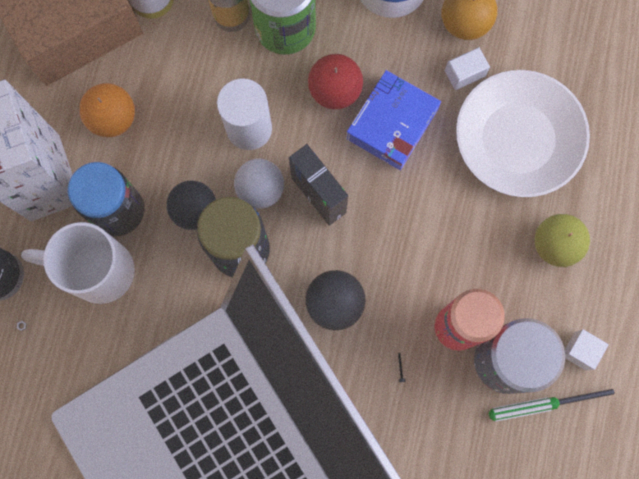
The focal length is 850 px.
Of the two, the box at pixel (x=26, y=157) and the plate at pixel (x=522, y=133), the one nearest the camera is the box.
Of the two, the spot at (x=9, y=78) and the jar at pixel (x=231, y=233), the one nearest the camera is the jar at pixel (x=231, y=233).
The camera's distance to the ball at pixel (x=335, y=300) comes out to 908 millimetres.
The scene depth at the spot at (x=229, y=363) is 949 millimetres.
The range from the camera to the spot at (x=595, y=422) is 947 millimetres.
By my estimate, the spot at (x=507, y=376) is 849 millimetres from the camera.
A string stretched from the box at pixel (x=26, y=157) to the spot at (x=507, y=376) would measure 519 millimetres.
The spot at (x=588, y=397) appears at a camera distance of 942 millimetres.
